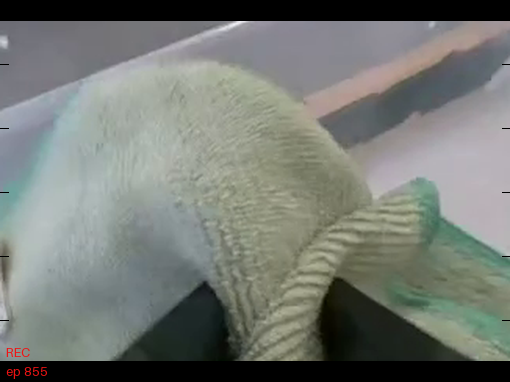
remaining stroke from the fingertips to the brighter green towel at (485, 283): 1.0 centimetres.
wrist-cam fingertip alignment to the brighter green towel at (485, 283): Right: 4.9 centimetres, then up: 0.0 centimetres.
